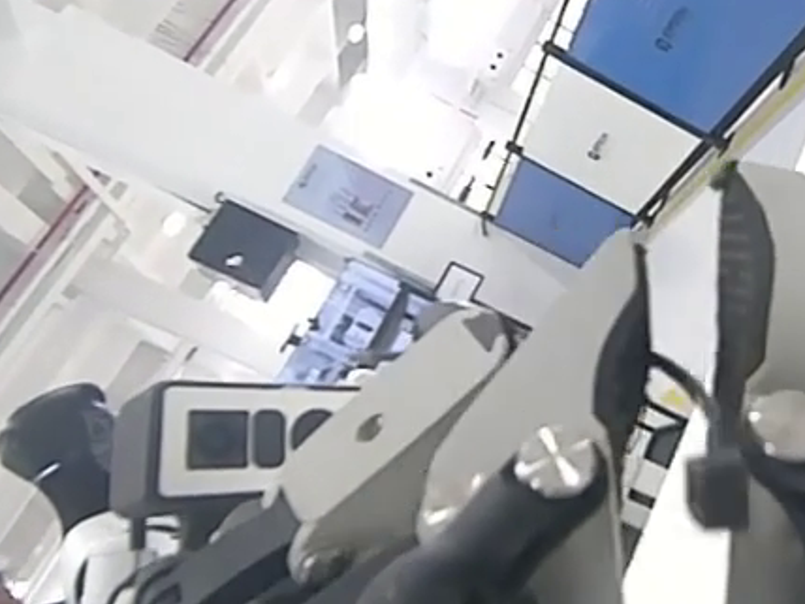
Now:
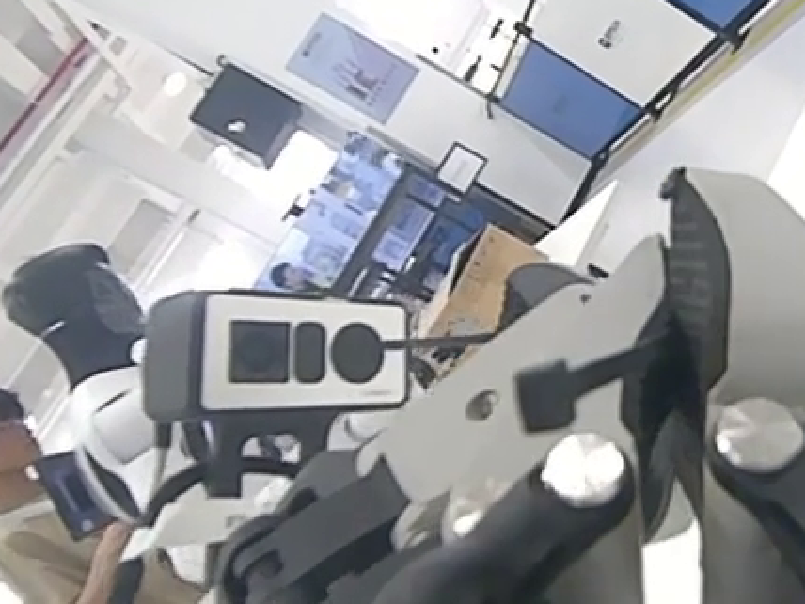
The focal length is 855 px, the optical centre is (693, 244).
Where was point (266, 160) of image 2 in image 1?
[263, 292]
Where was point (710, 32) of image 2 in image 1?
[695, 139]
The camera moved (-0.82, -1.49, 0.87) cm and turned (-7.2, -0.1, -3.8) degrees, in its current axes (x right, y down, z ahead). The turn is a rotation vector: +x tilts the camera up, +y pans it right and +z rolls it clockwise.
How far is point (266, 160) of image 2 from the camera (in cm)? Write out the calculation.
Match in image 1: (263, 292)
Lens distortion: too large to triangulate
Estimated depth ≈ 472.9 cm
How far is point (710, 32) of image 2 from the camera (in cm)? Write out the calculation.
Match in image 1: (695, 139)
Lens distortion: small
With the camera's turn undone = (695, 139) rotated by (7.2, 0.1, 3.8) degrees = (707, 28)
Parallax in y = 28 - 32 = -4 px, too small to triangulate
Estimated depth ≈ 403.0 cm
